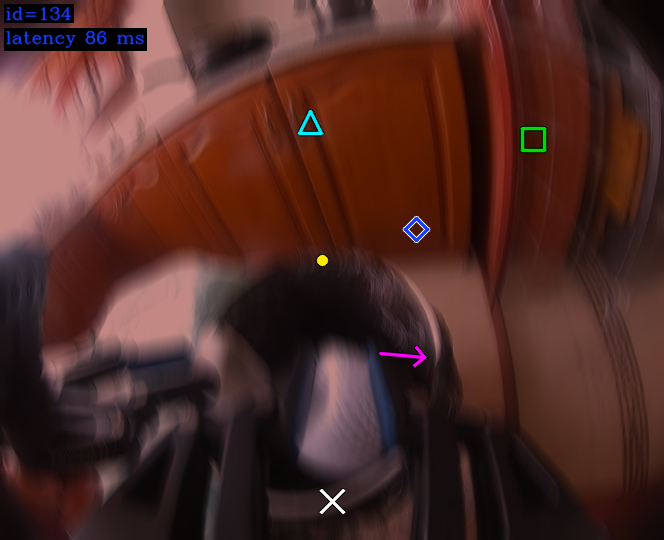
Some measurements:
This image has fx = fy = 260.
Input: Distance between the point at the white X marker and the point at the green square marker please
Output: They're about 0.52m apart.
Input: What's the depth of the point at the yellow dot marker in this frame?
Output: Looks like 0.22m.
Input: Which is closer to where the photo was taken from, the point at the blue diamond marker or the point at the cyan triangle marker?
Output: The point at the cyan triangle marker sits closer.
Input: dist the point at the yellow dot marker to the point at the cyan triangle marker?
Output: 0.52m
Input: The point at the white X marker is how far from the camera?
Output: Roughly 0.10m.
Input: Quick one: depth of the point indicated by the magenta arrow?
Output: Close to 0.18m.
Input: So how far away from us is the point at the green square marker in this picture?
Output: Maybe 0.28m.
